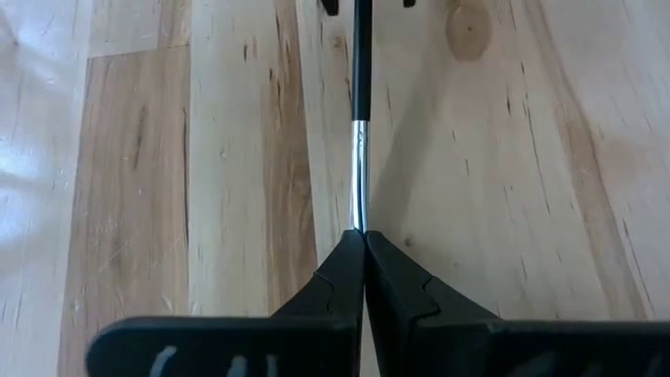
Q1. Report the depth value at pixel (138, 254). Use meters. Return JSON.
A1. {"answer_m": 0.117}

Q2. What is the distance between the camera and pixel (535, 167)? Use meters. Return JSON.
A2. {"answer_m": 0.114}

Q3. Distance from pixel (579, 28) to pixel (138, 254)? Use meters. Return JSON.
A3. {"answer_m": 0.179}

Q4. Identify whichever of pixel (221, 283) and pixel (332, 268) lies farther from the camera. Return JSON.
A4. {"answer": "pixel (221, 283)"}

